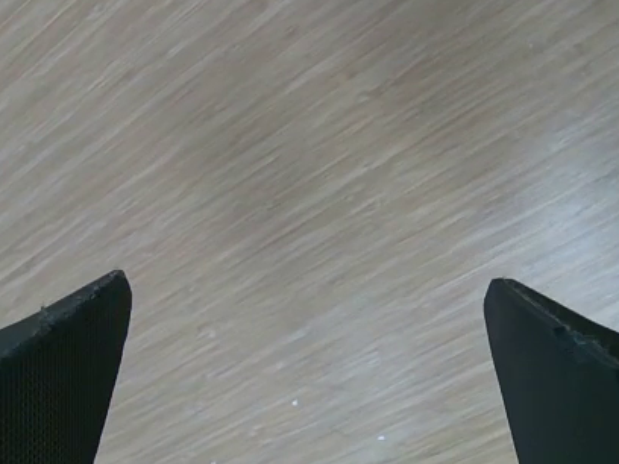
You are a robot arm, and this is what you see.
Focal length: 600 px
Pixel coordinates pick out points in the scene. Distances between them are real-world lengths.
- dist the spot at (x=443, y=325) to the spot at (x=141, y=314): 20.4 cm
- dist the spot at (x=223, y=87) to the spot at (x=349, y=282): 14.3 cm
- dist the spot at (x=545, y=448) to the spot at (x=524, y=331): 2.3 cm
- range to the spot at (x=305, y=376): 39.0 cm
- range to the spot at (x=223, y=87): 36.4 cm
